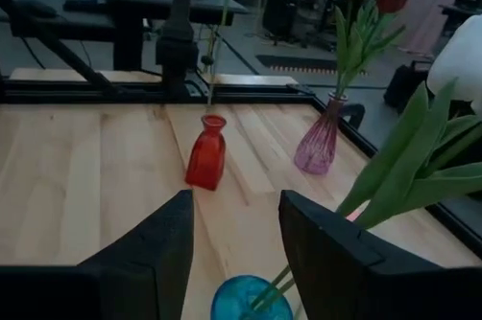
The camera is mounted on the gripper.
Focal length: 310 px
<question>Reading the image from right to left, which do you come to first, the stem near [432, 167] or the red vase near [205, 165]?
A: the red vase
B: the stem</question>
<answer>B: the stem</answer>
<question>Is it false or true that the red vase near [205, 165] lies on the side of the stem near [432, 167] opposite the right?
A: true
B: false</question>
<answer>A: true</answer>
